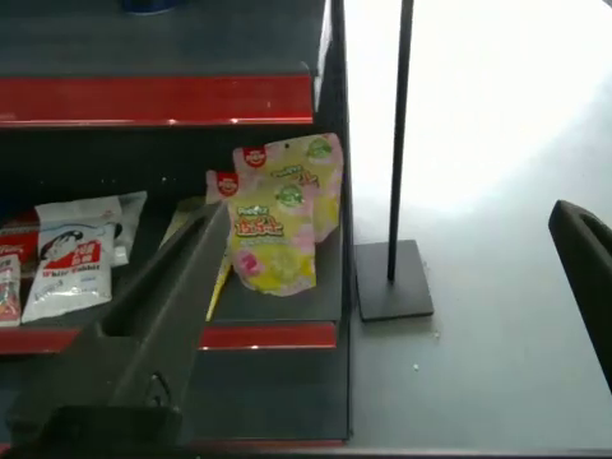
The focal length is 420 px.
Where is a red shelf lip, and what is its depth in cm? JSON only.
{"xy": [117, 101], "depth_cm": 36.2}
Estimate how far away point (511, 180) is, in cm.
168.8
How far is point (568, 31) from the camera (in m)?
2.48
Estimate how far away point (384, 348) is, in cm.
121.8
